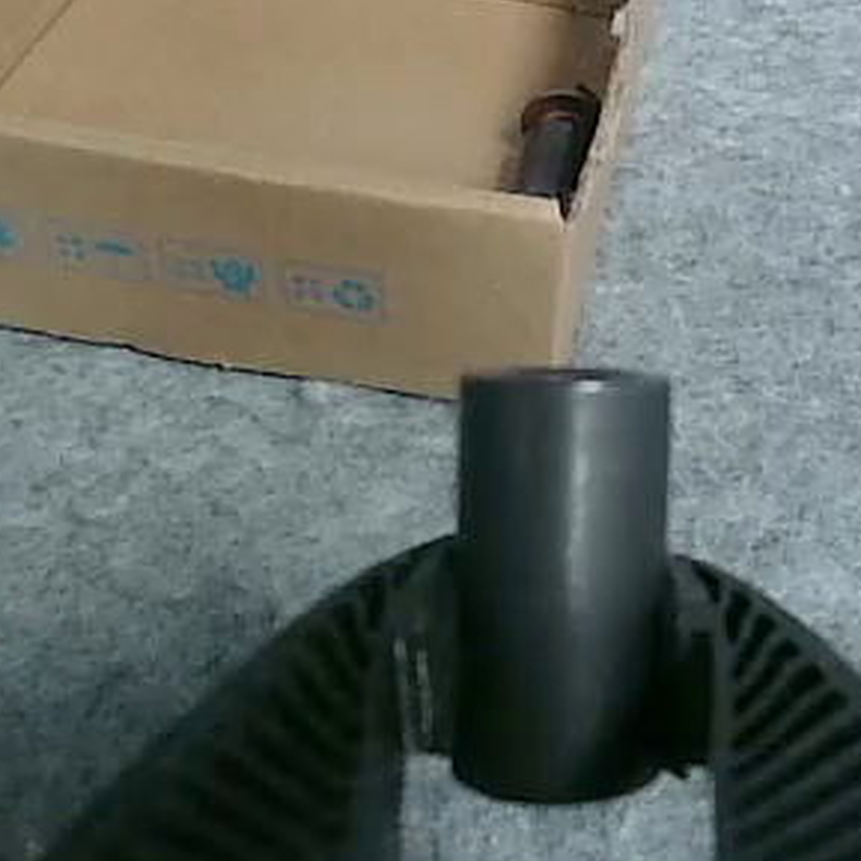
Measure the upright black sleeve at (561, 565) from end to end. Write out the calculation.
Physical size ≈ 3.7 cm
Edge pixels: (541, 803), (578, 370)
Size in pixels = √((578 − 541)² + (803 − 370)²) = 435 px
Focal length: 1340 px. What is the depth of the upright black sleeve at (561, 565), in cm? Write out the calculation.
Distance = focal length × physical size / size in pixels = 1340 × 3.7 / 435 = 11.4 cm
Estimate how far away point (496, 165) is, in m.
0.315
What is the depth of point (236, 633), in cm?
22.4
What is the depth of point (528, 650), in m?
0.116
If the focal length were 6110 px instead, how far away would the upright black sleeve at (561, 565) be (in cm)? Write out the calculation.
Distance = focal length × physical size / size in pixels = 6110 × 3.7 / 435 = 52.0 cm
